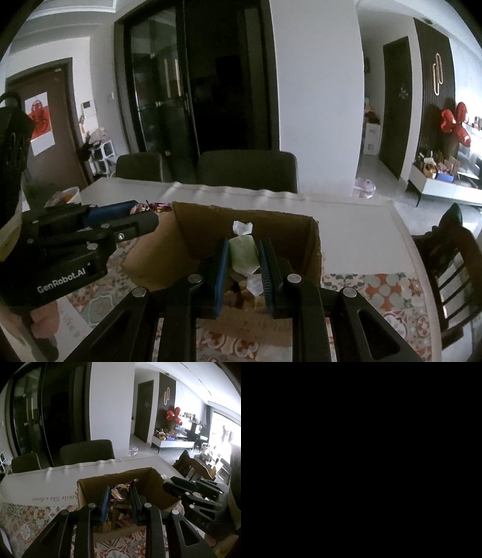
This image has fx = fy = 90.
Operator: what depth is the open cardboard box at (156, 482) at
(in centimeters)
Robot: around 27.6 cm
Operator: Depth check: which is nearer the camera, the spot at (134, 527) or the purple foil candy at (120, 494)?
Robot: the purple foil candy at (120, 494)
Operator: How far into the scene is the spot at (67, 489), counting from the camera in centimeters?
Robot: around 37.3 cm
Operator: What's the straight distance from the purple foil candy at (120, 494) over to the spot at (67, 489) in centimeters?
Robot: around 36.7 cm
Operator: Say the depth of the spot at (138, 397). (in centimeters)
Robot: around 268.5 cm
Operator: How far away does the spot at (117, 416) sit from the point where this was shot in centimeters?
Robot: around 116.7 cm
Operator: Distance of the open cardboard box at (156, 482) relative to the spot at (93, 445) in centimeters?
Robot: around 45.4 cm
